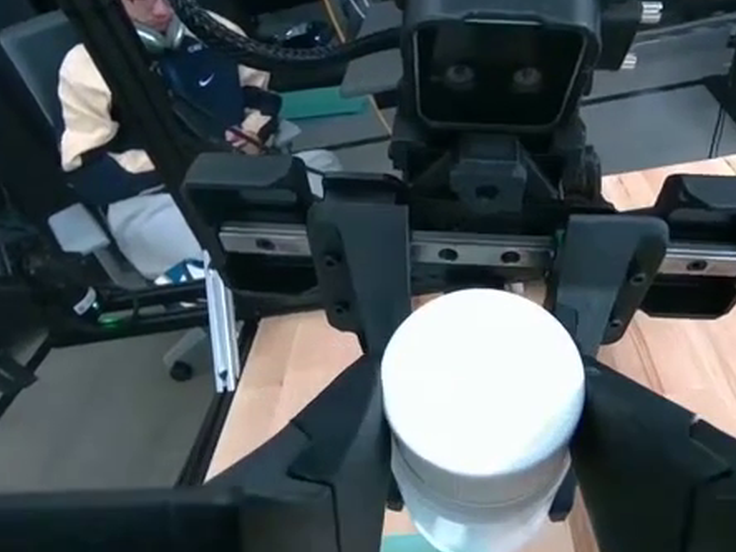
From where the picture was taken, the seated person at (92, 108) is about 5 ft away.
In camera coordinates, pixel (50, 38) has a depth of 5 ft.
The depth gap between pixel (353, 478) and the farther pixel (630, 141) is 7 ft.
